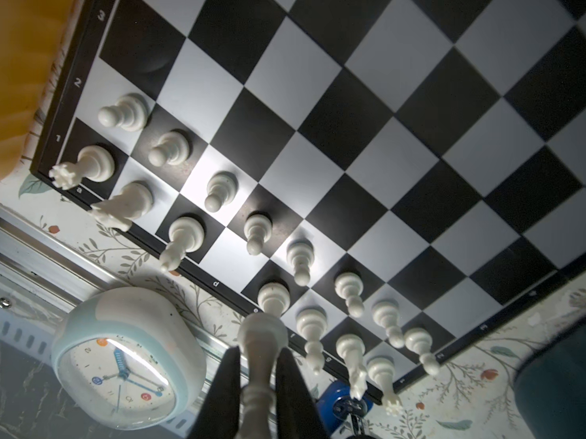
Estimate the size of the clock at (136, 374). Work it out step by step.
True size ≈ 9.8 cm
Edge pixels: (89, 299), (164, 419)
Apparent size = sqrt((164 - 89)^2 + (419 - 299)^2) = 142 px
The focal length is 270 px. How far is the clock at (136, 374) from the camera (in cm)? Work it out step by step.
Depth = focal length * true size / apparent size = 270 * 9.8 / 142 = 18.6 cm
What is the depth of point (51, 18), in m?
0.118
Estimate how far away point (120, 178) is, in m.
0.148
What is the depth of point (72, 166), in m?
0.122
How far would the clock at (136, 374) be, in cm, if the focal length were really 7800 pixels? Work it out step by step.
Depth = focal length * true size / apparent size = 7800 * 9.8 / 142 = 538.3 cm
